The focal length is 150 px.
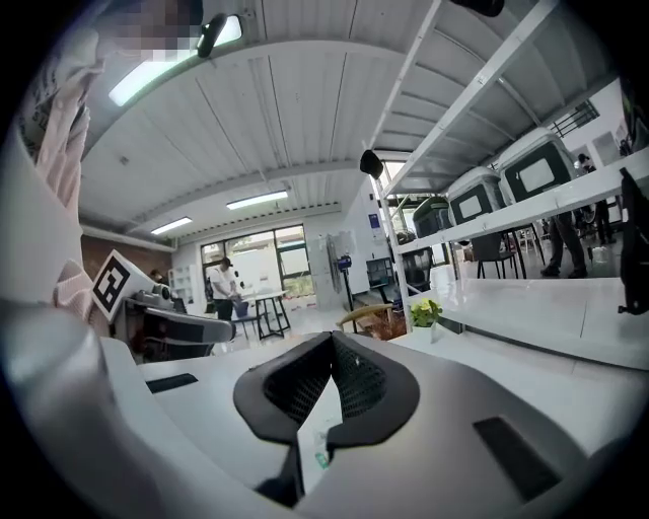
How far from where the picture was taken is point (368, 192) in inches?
183.62

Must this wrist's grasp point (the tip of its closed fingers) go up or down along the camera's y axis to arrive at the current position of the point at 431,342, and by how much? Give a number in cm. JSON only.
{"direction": "down", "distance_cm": 22.4}

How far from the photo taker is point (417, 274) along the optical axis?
1.538m

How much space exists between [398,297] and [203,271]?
5.312 metres

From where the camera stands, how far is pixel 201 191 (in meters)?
2.225

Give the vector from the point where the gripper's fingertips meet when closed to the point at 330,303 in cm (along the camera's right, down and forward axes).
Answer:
(-2.5, 112.2, 372.6)

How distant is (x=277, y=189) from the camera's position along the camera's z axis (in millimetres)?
3015

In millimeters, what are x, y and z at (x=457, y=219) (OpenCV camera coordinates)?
(651, -199, 642)

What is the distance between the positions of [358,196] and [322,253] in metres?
2.234

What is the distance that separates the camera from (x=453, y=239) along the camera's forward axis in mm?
546

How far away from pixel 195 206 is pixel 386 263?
200.29 inches

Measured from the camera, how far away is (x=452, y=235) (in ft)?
1.762

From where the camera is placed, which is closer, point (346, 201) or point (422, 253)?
point (422, 253)

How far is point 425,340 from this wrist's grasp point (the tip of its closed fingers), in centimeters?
49.7

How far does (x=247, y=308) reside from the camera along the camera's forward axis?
2680mm

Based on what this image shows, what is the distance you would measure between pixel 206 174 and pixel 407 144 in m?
2.936

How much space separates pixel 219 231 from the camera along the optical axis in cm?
395.1

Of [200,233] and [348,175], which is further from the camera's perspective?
[200,233]

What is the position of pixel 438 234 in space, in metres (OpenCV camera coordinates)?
(0.492, -0.107, 0.614)

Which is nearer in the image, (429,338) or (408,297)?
(429,338)

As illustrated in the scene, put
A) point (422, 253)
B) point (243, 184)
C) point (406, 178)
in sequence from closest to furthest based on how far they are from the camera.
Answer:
1. point (406, 178)
2. point (422, 253)
3. point (243, 184)

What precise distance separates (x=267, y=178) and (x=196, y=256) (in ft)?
11.831

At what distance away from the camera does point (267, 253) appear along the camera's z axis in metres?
4.341

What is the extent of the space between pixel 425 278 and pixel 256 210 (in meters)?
4.010

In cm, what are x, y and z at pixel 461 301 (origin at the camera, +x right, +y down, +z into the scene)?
(69.8, 23.3, 65.4)

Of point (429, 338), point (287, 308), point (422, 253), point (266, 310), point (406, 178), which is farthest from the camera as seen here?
point (287, 308)

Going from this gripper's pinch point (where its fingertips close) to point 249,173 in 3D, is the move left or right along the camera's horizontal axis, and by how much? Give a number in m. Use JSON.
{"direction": "left", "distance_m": 1.434}
